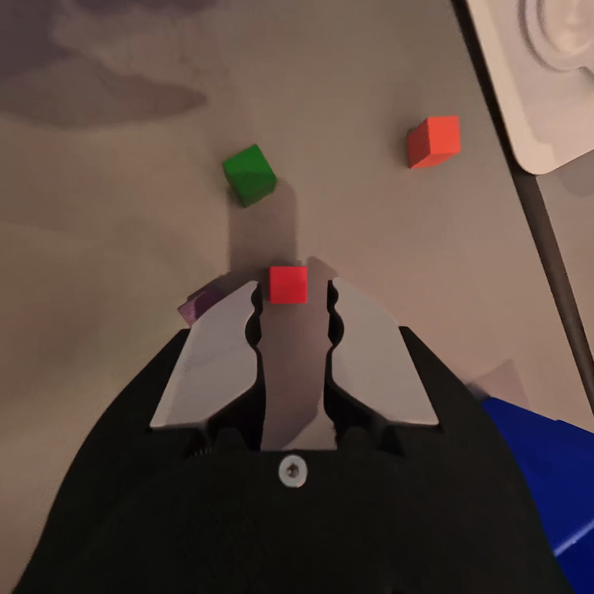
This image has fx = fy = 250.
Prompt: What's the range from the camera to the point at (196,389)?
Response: 7.1 cm

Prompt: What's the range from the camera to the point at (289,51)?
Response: 17.9 cm

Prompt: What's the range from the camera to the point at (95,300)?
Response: 16.8 cm

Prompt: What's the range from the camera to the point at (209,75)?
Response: 17.1 cm

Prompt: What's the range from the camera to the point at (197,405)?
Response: 6.7 cm

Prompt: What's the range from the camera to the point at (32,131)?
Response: 15.5 cm

